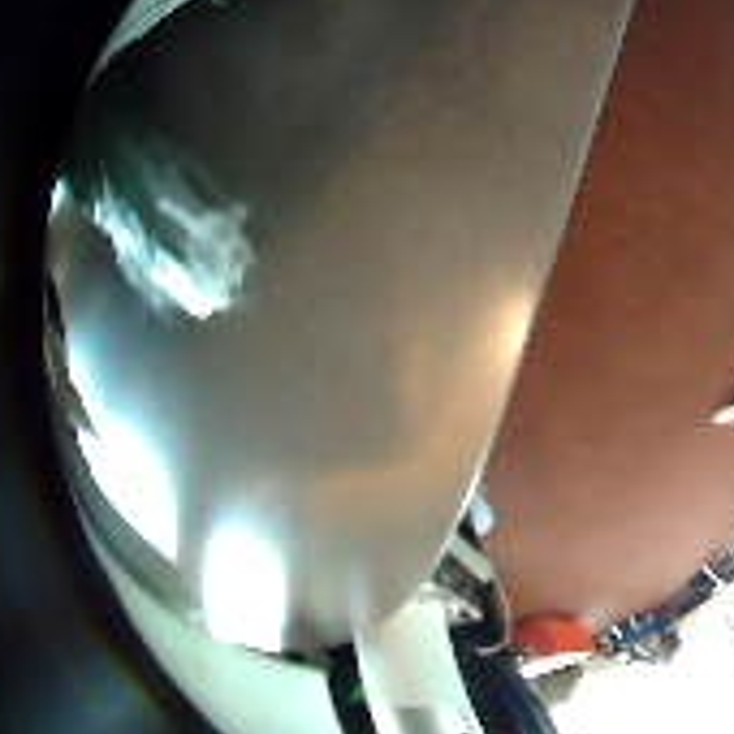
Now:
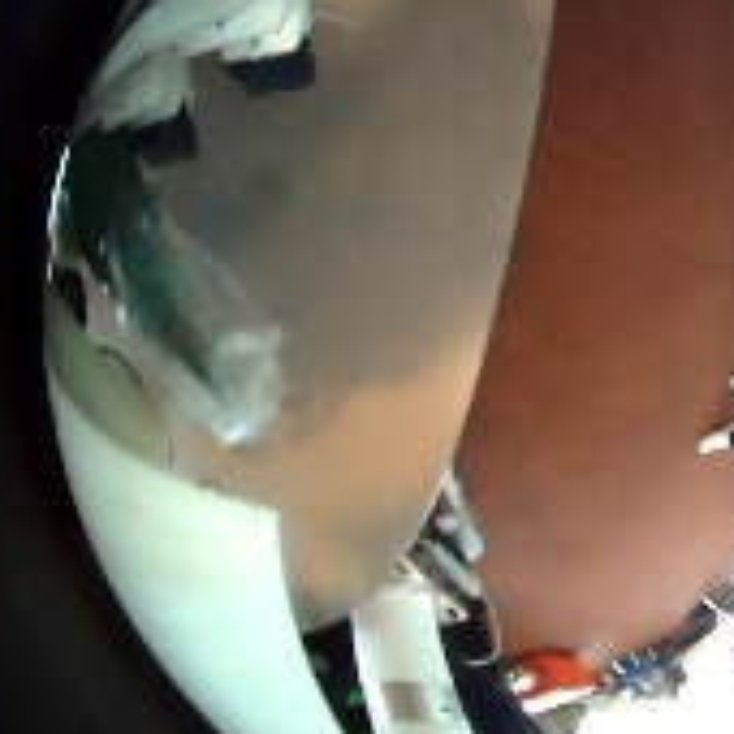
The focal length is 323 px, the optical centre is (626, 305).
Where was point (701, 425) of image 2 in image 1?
[717, 393]
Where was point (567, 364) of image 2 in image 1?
[586, 329]
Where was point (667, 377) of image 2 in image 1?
[686, 346]
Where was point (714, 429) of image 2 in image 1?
[731, 401]
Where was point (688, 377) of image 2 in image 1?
[708, 344]
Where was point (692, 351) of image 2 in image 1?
[714, 320]
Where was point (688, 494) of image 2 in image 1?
[698, 463]
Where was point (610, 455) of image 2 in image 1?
[625, 423]
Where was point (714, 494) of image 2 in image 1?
[722, 463]
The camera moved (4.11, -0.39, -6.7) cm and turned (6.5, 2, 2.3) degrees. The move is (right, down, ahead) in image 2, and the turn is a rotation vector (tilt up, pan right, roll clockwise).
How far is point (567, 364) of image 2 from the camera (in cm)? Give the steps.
In image 1: (586, 329)
Lens distortion: small
With the camera's turn undone = (586, 329) rotated by (-6.5, -2, -2.3) degrees = (576, 368)
Parallax in x = 576 - 567 = 9 px, too small to triangulate
Depth ~ 113.4 cm
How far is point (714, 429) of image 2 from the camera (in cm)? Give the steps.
In image 1: (731, 401)
Lens distortion: too large to triangulate
Depth ~ 176.0 cm
